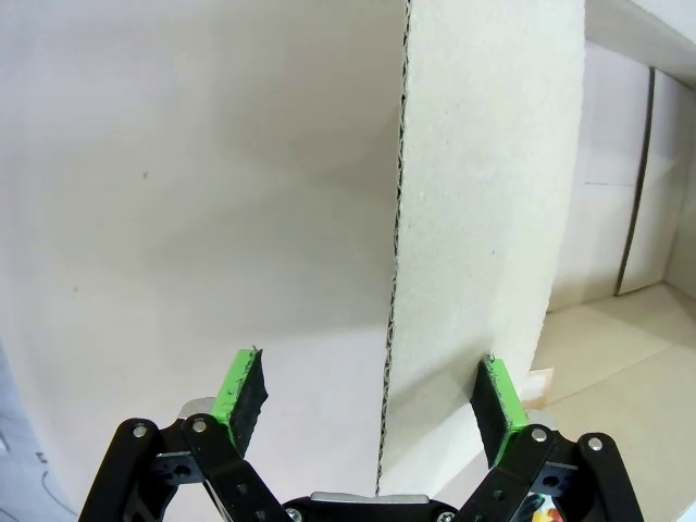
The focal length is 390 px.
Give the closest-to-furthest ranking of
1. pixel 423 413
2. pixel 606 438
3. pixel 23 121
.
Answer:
pixel 606 438 < pixel 423 413 < pixel 23 121

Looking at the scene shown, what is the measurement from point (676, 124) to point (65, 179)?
21.73 inches

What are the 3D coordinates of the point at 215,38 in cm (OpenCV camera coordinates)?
(-7.5, -13.0, 19.0)

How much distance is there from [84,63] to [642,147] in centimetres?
46.2

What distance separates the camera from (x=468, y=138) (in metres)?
0.098

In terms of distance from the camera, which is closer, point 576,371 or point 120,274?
point 120,274

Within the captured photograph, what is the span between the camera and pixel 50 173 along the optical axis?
0.620ft

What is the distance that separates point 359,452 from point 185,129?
312 millimetres

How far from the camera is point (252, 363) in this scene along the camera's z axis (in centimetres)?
13.0

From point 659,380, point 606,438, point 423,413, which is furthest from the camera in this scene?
point 659,380

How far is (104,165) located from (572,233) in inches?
14.29

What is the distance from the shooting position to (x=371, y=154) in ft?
0.797

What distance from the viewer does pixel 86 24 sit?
16.1cm

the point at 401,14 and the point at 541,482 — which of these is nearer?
the point at 541,482

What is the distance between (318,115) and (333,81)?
0.023m

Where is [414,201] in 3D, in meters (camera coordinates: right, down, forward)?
(0.017, -0.016, 0.097)

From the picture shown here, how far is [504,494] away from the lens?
72mm

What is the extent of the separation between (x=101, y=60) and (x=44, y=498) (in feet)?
1.407

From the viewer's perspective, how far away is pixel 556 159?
0.117 metres

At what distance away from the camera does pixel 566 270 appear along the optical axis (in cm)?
32.6

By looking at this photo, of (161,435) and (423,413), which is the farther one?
(423,413)

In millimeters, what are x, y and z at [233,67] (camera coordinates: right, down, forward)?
(-66, -114, 200)

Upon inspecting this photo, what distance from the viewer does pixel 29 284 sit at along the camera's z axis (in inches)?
8.18
